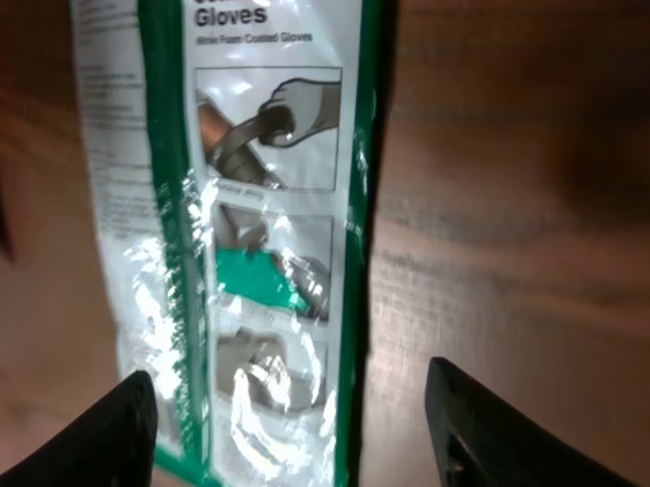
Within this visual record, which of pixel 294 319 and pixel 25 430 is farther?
pixel 25 430

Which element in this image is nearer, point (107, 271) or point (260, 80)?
point (260, 80)

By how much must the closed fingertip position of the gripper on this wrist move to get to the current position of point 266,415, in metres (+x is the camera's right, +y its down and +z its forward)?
(-0.015, 0.038, 0.088)

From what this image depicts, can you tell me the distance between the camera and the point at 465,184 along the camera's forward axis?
0.137m

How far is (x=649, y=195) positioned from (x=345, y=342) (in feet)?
0.320

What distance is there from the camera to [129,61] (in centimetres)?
15.4

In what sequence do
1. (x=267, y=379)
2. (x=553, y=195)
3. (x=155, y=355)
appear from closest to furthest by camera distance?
(x=553, y=195), (x=267, y=379), (x=155, y=355)

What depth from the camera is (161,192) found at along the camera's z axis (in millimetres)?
168

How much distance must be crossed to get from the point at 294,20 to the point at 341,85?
2.3 cm

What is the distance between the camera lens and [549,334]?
0.463 feet

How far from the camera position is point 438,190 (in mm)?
141

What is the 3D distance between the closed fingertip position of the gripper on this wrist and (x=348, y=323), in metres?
0.066

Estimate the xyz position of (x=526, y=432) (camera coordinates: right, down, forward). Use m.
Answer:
(0.030, 0.028, 0.068)

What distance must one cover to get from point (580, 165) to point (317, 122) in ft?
0.240

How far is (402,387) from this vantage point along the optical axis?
0.553 ft

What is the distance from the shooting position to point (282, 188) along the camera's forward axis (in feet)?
0.482

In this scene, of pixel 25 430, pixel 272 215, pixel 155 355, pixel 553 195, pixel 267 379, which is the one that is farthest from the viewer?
pixel 25 430

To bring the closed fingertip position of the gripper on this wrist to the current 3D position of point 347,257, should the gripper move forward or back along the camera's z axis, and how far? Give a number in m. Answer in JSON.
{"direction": "forward", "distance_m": 0.056}

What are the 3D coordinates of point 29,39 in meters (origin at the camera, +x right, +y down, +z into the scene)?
(-0.140, -0.097, 0.194)

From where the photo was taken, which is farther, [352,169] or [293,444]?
[293,444]

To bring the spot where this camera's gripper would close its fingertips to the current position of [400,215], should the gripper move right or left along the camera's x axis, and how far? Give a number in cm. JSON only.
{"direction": "right", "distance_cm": 3.4}

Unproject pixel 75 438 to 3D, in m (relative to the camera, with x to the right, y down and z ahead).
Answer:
(-0.035, 0.028, 0.059)

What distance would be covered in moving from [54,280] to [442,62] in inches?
9.41

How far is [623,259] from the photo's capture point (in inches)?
4.99

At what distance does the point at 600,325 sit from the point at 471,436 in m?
0.079

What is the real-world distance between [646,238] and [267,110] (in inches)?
4.39

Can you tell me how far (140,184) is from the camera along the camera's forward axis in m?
0.171
